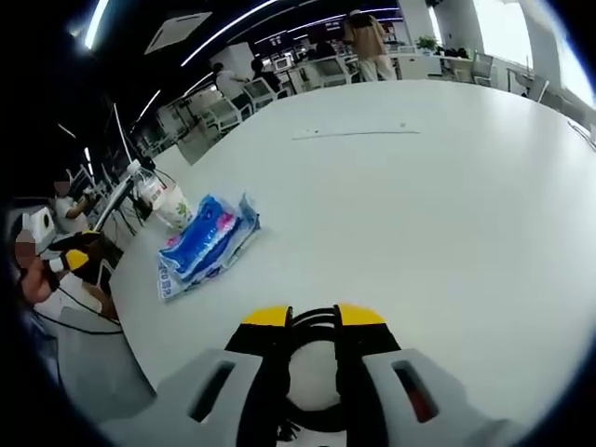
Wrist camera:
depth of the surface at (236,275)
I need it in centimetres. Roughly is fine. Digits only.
22
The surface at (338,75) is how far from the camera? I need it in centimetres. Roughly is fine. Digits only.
204
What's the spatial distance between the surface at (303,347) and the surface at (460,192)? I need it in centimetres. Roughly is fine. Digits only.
25
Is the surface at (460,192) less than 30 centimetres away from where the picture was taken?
Yes.
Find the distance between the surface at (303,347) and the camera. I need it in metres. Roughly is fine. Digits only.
0.14
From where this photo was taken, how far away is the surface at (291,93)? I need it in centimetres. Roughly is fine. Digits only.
278
